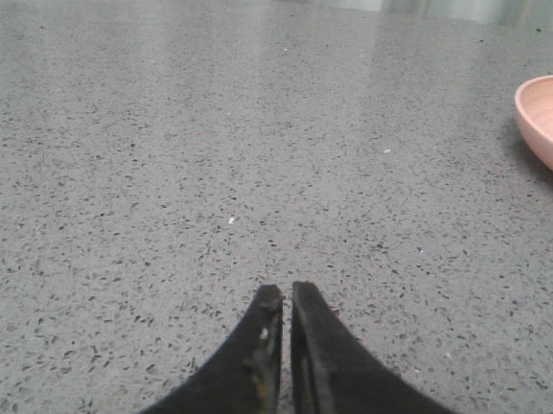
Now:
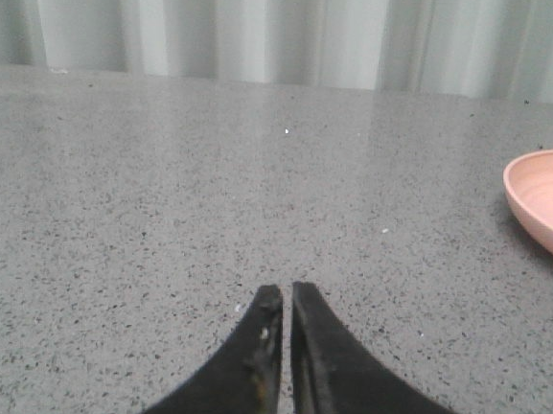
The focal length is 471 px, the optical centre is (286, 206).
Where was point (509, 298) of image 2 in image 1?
[513, 219]
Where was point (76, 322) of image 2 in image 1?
[61, 228]
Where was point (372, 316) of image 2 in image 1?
[370, 232]
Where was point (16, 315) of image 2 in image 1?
out of view
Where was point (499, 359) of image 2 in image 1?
[500, 276]
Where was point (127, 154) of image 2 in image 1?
[115, 66]
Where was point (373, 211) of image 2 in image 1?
[375, 131]
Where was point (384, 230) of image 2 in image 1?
[386, 150]
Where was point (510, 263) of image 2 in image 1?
[515, 185]
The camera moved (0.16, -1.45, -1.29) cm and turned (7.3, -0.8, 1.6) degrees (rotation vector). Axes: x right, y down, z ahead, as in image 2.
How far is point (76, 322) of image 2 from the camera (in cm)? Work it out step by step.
In image 1: (61, 228)
Lens distortion: small
With the camera's turn undone = (61, 228) rotated by (-7.3, 0.8, -1.6) degrees = (67, 295)
Parallax in y = 295 - 322 = -27 px
Pixels from centre = 295 - 206 = 89 px
Depth = (focal length · move down - pixels from centre · move ahead) / parallax = (471 · (-1.45) - 89 · (-1.29)) / (-27) = (-682.95 - (-114.81)) / (-27) = -568.14 / (-27) = 21.0 cm
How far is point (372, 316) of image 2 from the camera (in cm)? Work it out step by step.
In image 1: (370, 232)
Lens distortion: small
With the camera's turn undone = (370, 232) rotated by (-7.3, 0.8, -1.6) degrees = (380, 291)
Parallax in y = 291 - 316 = -25 px
Pixels from centre = 291 - 206 = 85 px
Depth = (focal length · move down - pixels from centre · move ahead) / parallax = (471 · (-1.45) - 85 · (-1.29)) / (-25) = (-682.95 - (-109.65)) / (-25) = -573.3 / (-25) = 22.9 cm
